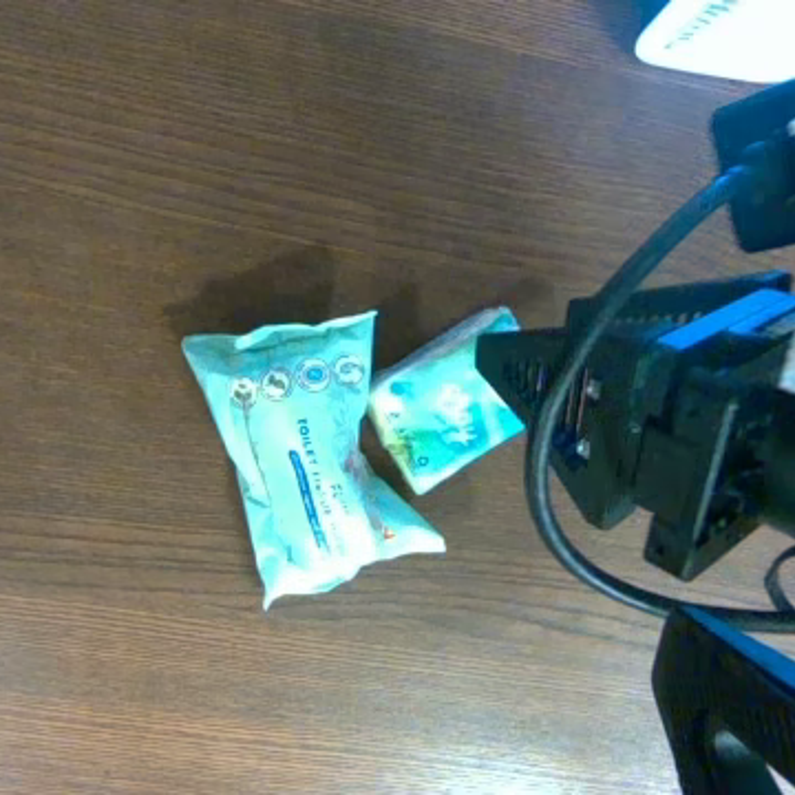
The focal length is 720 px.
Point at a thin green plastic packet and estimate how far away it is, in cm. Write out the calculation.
Pixel: (283, 376)
Edges: (277, 324), (352, 576)
Apparent size = sqrt((352 - 277)^2 + (576 - 324)^2) = 263 px
Actual size: about 11.0 cm
Distance from the camera = focal length * actual size / apparent size = 720 * 11.0 / 263 = 30.1 cm
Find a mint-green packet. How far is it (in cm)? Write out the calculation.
Pixel: (440, 411)
Edges: (427, 346), (491, 447)
Apparent size = sqrt((491 - 427)^2 + (447 - 346)^2) = 120 px
Actual size: about 5.1 cm
Distance from the camera = focal length * actual size / apparent size = 720 * 5.1 / 120 = 30.6 cm
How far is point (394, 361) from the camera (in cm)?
33.2
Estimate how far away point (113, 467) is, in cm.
31.9
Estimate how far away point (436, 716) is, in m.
0.34
